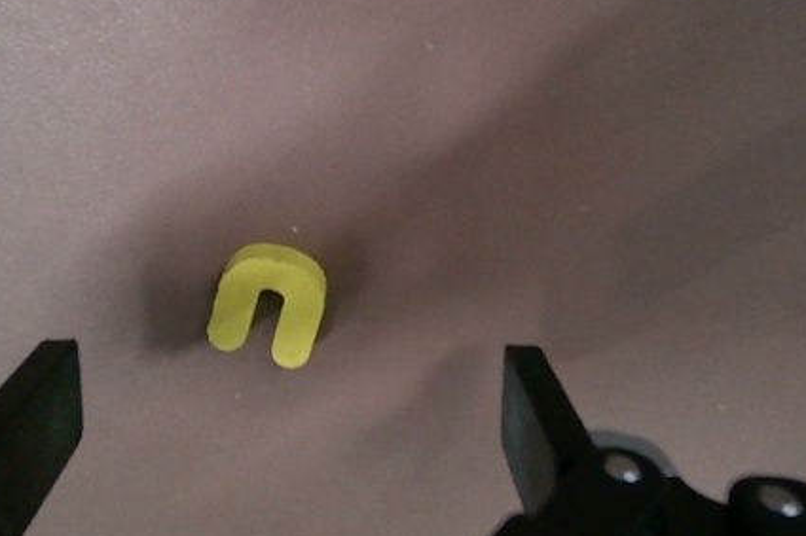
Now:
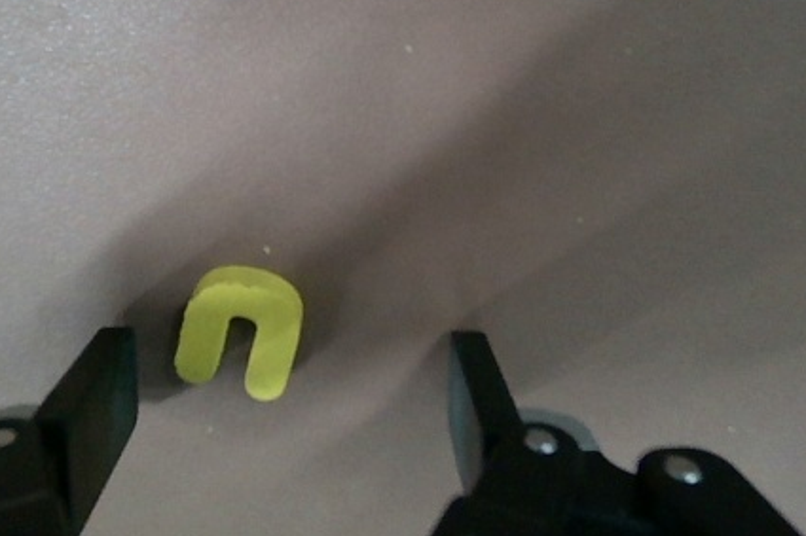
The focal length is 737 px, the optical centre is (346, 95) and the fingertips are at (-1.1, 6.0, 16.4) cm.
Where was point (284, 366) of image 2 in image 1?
[309, 336]
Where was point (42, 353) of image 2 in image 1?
[85, 320]
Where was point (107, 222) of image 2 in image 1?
[148, 200]
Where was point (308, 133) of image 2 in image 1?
[335, 122]
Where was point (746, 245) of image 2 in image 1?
[742, 234]
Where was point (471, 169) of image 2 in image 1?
[487, 159]
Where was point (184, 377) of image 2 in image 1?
[215, 345]
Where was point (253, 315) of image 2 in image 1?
[281, 288]
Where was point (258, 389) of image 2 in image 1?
[285, 357]
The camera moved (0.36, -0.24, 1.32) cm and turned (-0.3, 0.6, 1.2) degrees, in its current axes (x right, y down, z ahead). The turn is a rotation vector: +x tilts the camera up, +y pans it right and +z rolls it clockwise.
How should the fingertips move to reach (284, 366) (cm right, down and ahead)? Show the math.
Match in image 1: (309, 336)
Lens distortion: small
Without the rotation = (309, 336) rotated by (0.3, -0.6, -1.2) degrees = (306, 333)
Parallax in y = 333 − 366 = -33 px
Pixels from centre = 333 − 95 = 238 px
Depth = (focal length × move down − pixels from centre × move ahead) / parallax = (737 × (-0.24) − 238 × 1.32) / (-33) = (-176.88 − 314.16) / (-33) = -491.04 / (-33) = 14.9 cm
Right of the camera = (x − centre x) × depth / focal length = (284 − 346) × 14.9 / 737 = -1.3 cm
Down from the camera = (y − centre y) × depth / focal length = (366 − 95) × 14.9 / 737 = 5.5 cm
From the fingertips = (right, down, depth) − fingertips = (-1.3, 5.5, 14.9) − (-1.1, 6.0, 16.4) = (-0.2, -0.5, -1.5) cm
Between the fingers? yes
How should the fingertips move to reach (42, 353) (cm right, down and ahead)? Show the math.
Match in image 1: (85, 320)
Lens distortion: small
Without the rotation = (85, 320) rotated by (0.3, -0.6, -1.2) degrees = (81, 322)
Parallax in x = 81 − 42 = 39 px
Pixels from centre = 81 − 346 = -265 px
Depth = (focal length × move right − pixels from centre × move ahead) / parallax = (737 × 0.36 − (-265) × 1.32) / 39 = (265.32 − (-349.8)) / 39 = 615.12 / 39 = 15.8 cm
Right of the camera = (x − centre x) × depth / focal length = (42 − 346) × 15.8 / 737 = -6.5 cm
Down from the camera = (y − centre y) × depth / focal length = (353 − 95) × 15.8 / 737 = 5.5 cm
From the fingertips = (right, down, depth) − fingertips = (-6.5, 5.5, 15.8) − (-1.1, 6.0, 16.4) = (-5.4, -0.5, -0.6) cm
Between the fingers? no
